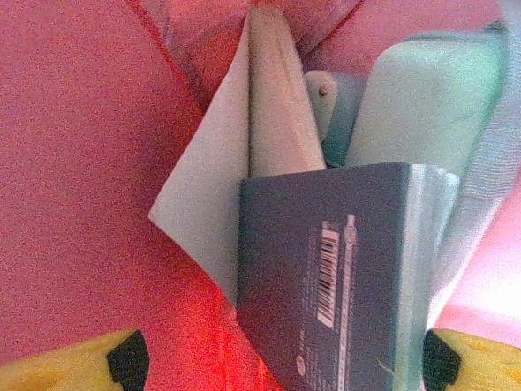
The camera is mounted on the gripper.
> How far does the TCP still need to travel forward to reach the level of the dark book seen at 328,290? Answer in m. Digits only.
0.022
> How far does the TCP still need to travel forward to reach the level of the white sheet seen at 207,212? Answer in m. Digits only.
0.102
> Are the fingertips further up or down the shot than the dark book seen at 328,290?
down
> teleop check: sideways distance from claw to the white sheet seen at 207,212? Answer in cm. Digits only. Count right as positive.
-4.1
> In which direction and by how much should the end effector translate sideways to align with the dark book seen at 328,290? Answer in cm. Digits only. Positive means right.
1.4
